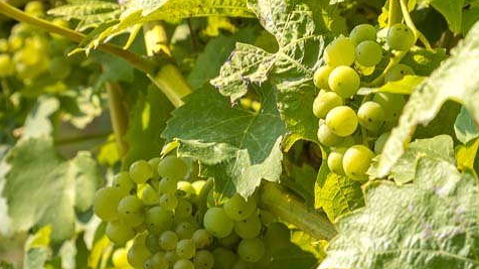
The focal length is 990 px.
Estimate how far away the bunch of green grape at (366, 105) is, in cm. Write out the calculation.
Edge pixels: (368, 24), (343, 177)
Actual size ≈ 11.7 cm
Size in the image = √((368 - 343)² + (177 - 24)²) = 155 px
Distance = focal length · actual size / size in the image = 990 · 11.7 / 155 = 74.7 cm
